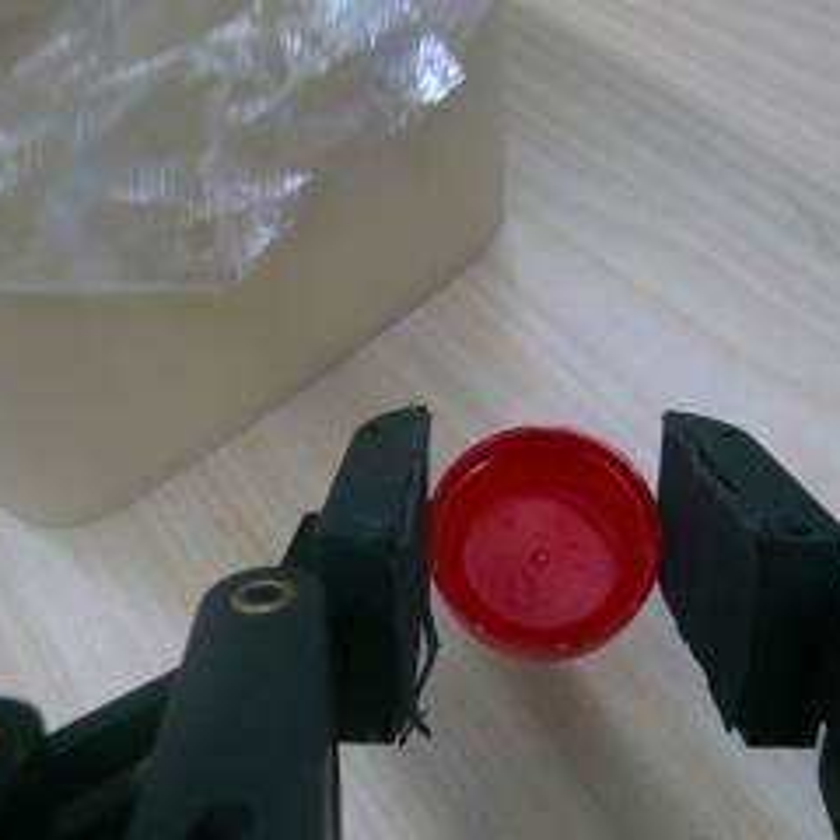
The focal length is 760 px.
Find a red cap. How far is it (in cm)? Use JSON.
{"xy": [544, 540], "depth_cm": 9.9}
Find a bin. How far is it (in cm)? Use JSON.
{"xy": [120, 383], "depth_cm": 13.0}
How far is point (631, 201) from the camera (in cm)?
19.2
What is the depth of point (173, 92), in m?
0.093
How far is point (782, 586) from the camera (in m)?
0.073
